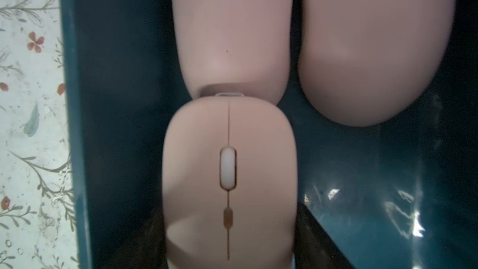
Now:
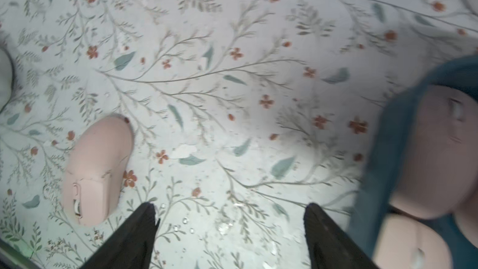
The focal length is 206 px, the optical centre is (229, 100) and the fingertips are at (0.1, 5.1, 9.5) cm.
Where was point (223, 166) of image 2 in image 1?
[21, 157]
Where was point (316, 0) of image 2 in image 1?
out of view
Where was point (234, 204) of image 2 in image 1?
[52, 198]
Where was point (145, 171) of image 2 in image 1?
out of view
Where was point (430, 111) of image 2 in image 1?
out of view
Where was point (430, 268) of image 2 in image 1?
[252, 167]
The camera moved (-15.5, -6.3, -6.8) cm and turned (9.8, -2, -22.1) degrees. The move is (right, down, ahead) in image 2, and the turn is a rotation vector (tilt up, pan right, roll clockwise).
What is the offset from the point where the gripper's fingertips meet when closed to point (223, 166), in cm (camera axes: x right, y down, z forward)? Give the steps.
In image 1: (21, 157)
Lens distortion: small
Corrected for the turn = (21, 157) rotated by (-9.8, 2, 22.1) degrees = (17, 110)
Shift in x = 17 − 223 = -206 px
Pixels from centre = 17 − 229 = -212 px
Depth = (focal length × move right − pixels from centre × move ahead) / shift = (206 × (-15.5) − (-212) × (-6.8)) / (-206) = (-3193 − 1441.6) / (-206) = -4634.6 / (-206) = 22.5 cm
Right of the camera ≈ -0.7 cm
Down from the camera ≈ 6.8 cm
From the fingertips = (right, down, depth) − fingertips = (-0.7, 6.8, 22.5) − (0.1, 5.1, 9.5) = (-0.8, 1.7, 13.0) cm
If I closed now, would that point be between the fingertips? no
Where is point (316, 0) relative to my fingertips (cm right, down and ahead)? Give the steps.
In image 1: out of view, so can't triangulate
Depth ≈ 23.5 cm
Right of the camera ≈ 10.0 cm
Down from the camera ≈ -10.7 cm
From the fingertips = (right, down, depth) − fingertips = (10.0, -10.7, 23.5) − (0.1, 5.1, 9.5) = (9.9, -15.8, 14.0) cm
If I closed now, would that point be between the fingertips? no
